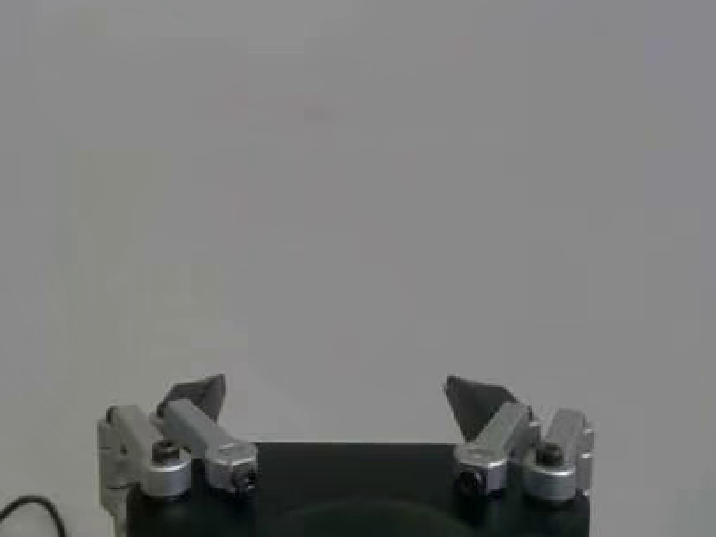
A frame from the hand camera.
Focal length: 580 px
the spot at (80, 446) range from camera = 51.4 cm.
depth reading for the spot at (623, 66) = 33.8 cm.
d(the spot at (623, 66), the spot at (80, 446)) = 52.2 cm.
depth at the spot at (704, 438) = 33.9 cm.
